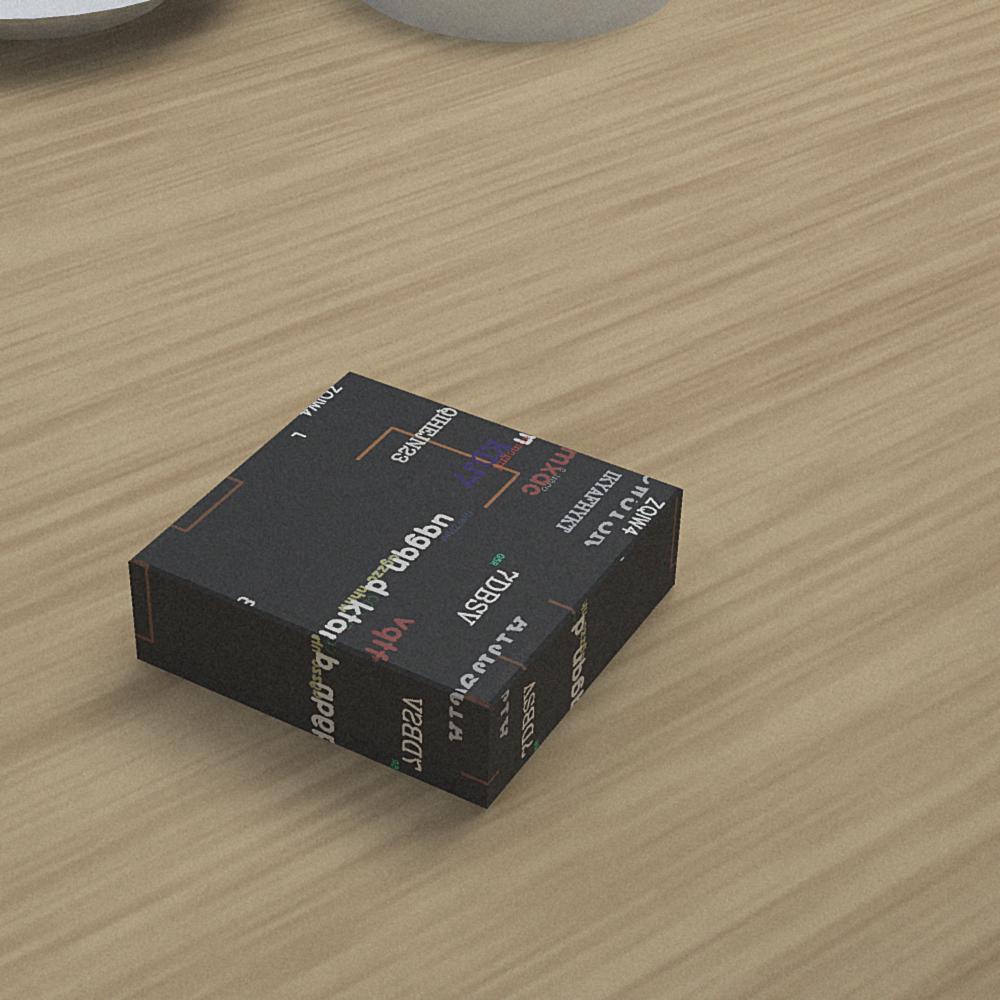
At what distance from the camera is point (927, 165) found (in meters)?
0.643

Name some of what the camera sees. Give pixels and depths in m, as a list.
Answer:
- box [409, 583]: 0.445 m

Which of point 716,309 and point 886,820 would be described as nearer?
point 886,820

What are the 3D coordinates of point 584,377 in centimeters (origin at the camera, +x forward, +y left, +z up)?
(55.3, -2.1, 3.0)

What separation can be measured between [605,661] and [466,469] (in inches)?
1.96

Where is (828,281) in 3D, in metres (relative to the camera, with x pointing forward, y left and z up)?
(0.591, -0.085, 0.057)

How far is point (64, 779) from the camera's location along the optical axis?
17.23 inches

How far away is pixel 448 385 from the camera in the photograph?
21.60 inches

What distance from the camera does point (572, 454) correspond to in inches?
18.94

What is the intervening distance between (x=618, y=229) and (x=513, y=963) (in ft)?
0.853

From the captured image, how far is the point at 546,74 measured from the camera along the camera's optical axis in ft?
2.240

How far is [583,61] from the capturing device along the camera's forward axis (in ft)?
2.265

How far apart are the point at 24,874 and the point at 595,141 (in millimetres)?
310

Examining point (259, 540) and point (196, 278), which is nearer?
point (259, 540)

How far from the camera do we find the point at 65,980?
39.8 cm

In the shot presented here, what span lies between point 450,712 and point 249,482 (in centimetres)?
7.7

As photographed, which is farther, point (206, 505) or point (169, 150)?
point (169, 150)

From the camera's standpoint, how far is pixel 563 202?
24.45 inches
